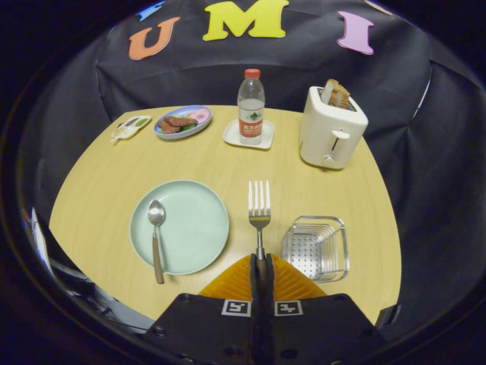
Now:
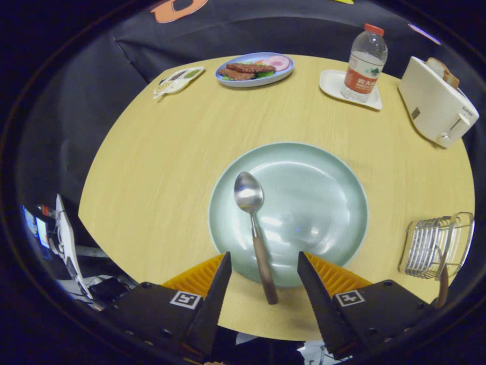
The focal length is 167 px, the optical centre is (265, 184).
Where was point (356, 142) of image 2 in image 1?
[238, 177]
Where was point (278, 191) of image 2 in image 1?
[176, 213]
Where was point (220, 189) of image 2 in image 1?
[139, 211]
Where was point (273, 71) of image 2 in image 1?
[194, 124]
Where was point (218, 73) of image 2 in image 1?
[157, 125]
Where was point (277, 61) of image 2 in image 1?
[201, 114]
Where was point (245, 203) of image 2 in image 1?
[152, 218]
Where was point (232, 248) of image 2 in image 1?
[144, 250]
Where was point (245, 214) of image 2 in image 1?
[153, 226]
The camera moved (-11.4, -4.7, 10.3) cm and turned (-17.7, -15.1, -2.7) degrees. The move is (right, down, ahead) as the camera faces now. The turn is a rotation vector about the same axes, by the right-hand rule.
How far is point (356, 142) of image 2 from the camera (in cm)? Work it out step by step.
Same point in image 1: (238, 177)
Lens distortion: too large to triangulate
Depth by eye ≈ 24.2 cm
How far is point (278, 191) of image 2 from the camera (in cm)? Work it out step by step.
Same point in image 1: (176, 213)
Lens distortion: too large to triangulate
Depth by eye ≈ 22.4 cm
